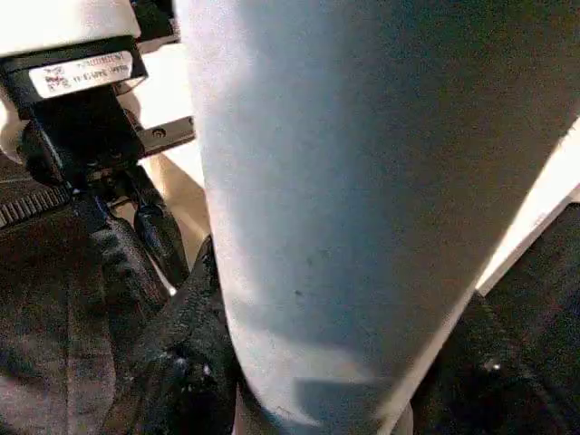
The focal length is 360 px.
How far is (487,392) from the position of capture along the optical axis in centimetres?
6.8
